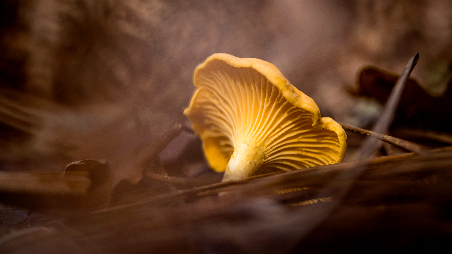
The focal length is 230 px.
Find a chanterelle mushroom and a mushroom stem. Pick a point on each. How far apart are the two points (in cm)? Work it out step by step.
Chanterelle mushroom: pixel (258, 119), depth ≈ 7.0 cm
Mushroom stem: pixel (243, 162), depth ≈ 6.6 cm
Offset across the image ≈ 1.3 cm
Depth offset = 7.0 - 6.6 = 0.4 cm
Total distance = √(offset across the image² + depth offset²) = √(1.3² + 0.4²) = 1.4 cm
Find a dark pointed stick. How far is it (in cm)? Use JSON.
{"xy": [387, 111], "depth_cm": 5.6}
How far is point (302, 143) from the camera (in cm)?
7.1
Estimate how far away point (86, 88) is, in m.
0.084
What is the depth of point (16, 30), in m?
0.072
